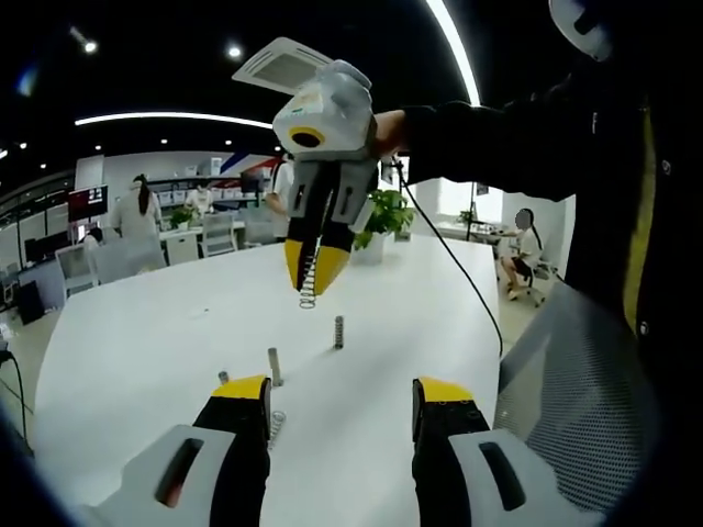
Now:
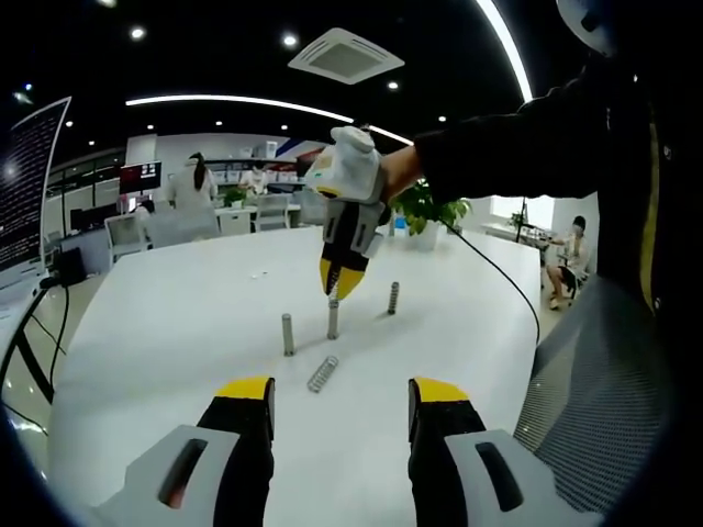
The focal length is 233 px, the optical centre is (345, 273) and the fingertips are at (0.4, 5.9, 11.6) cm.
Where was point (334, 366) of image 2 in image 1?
[282, 420]
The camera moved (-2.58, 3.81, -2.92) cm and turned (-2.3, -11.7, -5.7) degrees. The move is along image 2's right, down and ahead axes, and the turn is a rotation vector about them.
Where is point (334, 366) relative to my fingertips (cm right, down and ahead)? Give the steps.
In image 1: (282, 420)
Lens distortion: too large to triangulate
Depth by eye ≈ 26.7 cm
Right of the camera ≈ -1.4 cm
Down from the camera ≈ 11.3 cm
Offset = (right, down, depth) − fingertips = (-1.4, 11.3, 26.7) − (0.4, 5.9, 11.6) = (-1.8, 5.4, 15.1) cm
Would closing now pinch that exact spot? no
